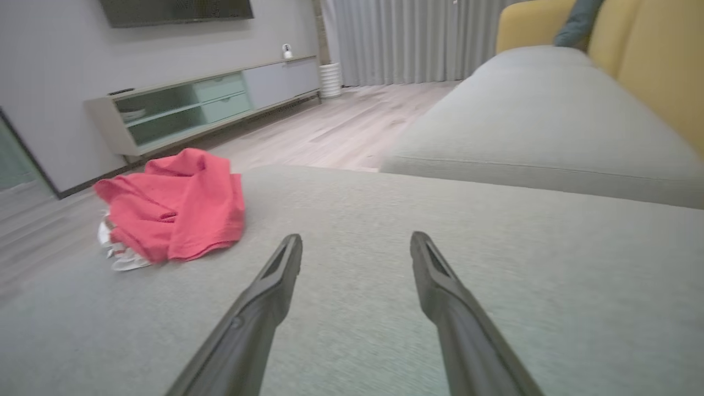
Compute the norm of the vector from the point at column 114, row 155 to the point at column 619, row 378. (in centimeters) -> 253.8
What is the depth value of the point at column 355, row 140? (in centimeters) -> 178.5
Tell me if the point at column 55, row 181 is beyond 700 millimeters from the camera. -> yes
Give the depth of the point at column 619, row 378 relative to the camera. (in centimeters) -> 13.1
